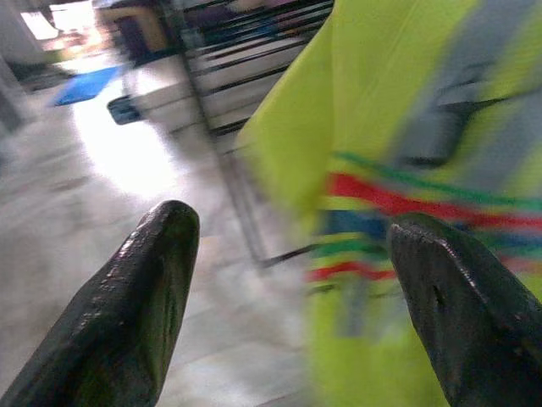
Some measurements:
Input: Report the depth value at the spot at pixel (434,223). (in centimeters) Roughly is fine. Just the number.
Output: 8
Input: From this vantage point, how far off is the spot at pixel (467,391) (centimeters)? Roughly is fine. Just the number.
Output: 7
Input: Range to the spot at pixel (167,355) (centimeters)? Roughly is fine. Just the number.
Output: 7
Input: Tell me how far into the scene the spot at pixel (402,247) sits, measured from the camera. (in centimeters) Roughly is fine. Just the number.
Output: 9
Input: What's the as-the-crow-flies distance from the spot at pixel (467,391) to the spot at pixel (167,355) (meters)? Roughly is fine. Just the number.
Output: 0.06
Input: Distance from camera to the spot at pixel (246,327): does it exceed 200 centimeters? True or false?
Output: false
